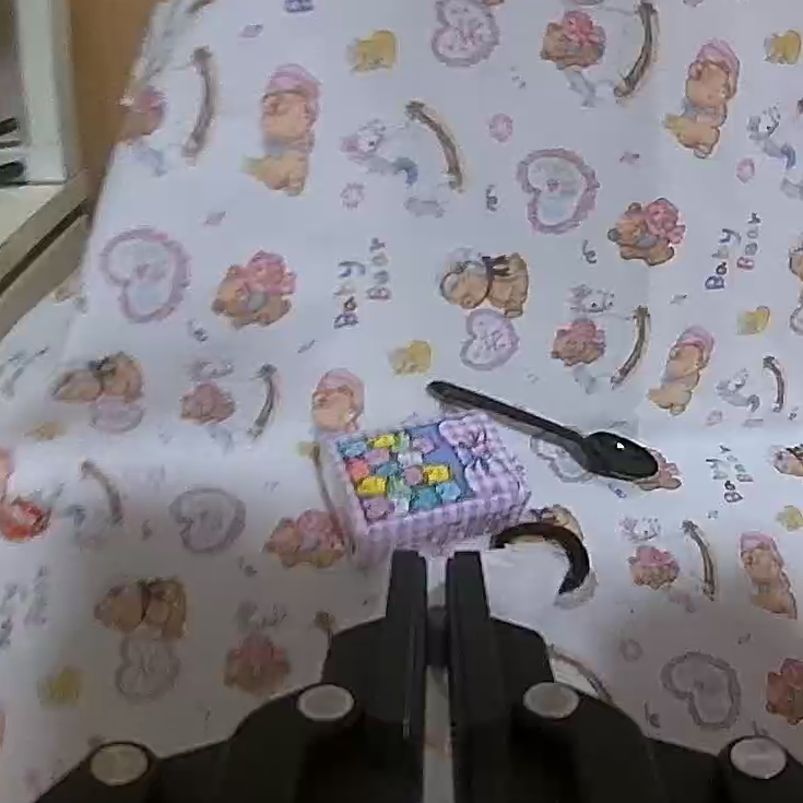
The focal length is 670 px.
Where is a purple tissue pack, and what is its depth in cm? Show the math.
Position in the image: (435, 481)
Endpoints: (412, 423), (440, 546)
Size in the image = √((440 - 412)² + (546 - 423)²) = 126 px
True size ≈ 5.2 cm
Depth = focal length × true size / size in the image = 670 × 5.2 / 126 = 27.7 cm
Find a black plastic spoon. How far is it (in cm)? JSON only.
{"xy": [604, 451], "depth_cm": 31.4}
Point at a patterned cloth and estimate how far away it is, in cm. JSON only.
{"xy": [550, 71], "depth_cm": 23.2}
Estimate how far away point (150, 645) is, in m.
0.22
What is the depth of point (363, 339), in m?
0.29
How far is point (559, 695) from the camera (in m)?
0.08
